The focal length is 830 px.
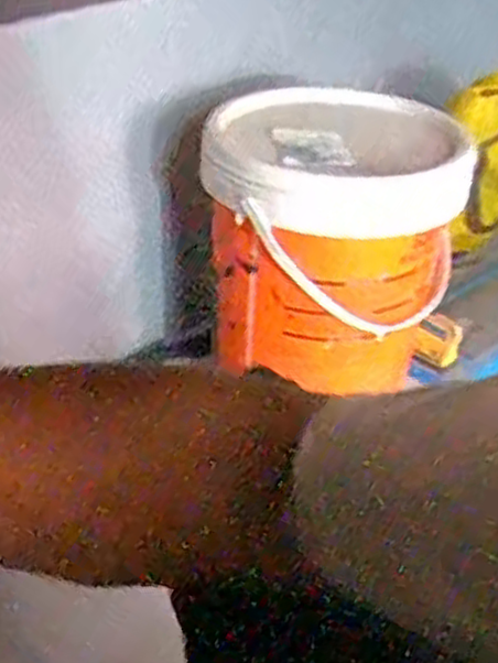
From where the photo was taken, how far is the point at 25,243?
1.137 m

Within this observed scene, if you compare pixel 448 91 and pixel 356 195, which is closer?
pixel 356 195

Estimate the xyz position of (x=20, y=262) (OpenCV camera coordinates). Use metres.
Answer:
(-0.316, -0.095, 1.155)

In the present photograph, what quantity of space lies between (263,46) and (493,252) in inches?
23.37

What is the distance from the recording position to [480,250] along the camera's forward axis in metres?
1.437

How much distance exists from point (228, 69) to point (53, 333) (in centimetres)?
43.2

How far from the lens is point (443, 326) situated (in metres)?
1.161

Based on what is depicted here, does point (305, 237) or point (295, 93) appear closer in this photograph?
point (305, 237)

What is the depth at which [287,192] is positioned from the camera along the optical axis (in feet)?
2.962

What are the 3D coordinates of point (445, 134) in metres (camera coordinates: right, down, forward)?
(0.229, -0.227, 1.031)

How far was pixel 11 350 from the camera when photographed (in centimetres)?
122.9

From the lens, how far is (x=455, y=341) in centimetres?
118.7

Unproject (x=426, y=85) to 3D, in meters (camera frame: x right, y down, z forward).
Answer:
(0.276, -0.380, 1.382)

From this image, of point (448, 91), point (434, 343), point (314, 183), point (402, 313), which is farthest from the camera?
point (448, 91)

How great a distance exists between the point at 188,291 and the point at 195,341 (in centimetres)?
8.3

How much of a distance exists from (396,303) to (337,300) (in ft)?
0.297

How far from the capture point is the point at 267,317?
1.017 m

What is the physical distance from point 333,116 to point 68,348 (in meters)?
0.488

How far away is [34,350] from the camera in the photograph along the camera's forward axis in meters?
1.224

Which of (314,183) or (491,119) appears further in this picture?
(491,119)

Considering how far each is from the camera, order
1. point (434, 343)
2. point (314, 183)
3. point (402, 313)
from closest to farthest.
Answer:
point (314, 183)
point (402, 313)
point (434, 343)

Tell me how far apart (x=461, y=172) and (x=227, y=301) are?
306 mm

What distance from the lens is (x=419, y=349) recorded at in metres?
1.179
